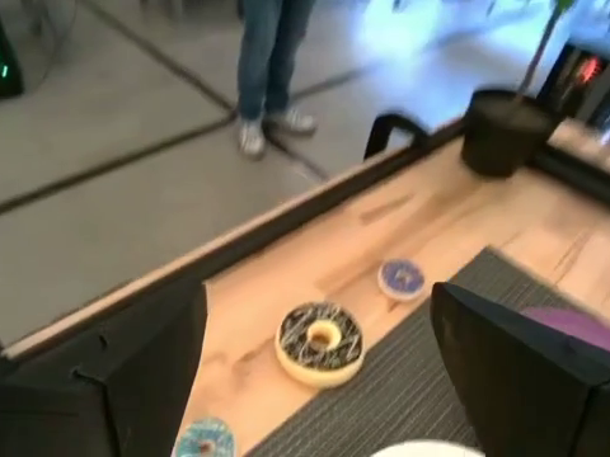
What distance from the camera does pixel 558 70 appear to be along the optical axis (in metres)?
1.94

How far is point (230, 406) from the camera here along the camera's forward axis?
0.35 m

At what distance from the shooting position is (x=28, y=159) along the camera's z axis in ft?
5.70

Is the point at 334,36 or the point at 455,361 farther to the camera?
the point at 334,36

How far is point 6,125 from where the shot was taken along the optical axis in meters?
1.89

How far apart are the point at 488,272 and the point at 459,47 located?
2996mm

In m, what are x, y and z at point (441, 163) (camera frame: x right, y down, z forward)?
(0.205, -0.099, 0.633)

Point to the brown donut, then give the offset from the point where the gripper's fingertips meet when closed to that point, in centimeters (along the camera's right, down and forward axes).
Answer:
[319, 343], offset (0.8, 8.6, 27.1)

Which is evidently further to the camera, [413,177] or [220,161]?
[220,161]

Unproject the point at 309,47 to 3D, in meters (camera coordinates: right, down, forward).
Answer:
(0.026, -1.232, 2.809)

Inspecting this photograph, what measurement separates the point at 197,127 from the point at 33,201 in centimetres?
80.4

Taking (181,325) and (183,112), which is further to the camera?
(183,112)

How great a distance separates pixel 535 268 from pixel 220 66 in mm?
2378

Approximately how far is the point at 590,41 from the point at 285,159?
1.49 meters

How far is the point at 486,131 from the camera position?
579 millimetres

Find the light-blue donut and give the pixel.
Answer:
(203, 441)

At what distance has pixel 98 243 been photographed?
1.46 metres

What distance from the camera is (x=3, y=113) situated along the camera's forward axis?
6.387 feet

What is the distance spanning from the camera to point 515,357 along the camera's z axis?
0.07 m
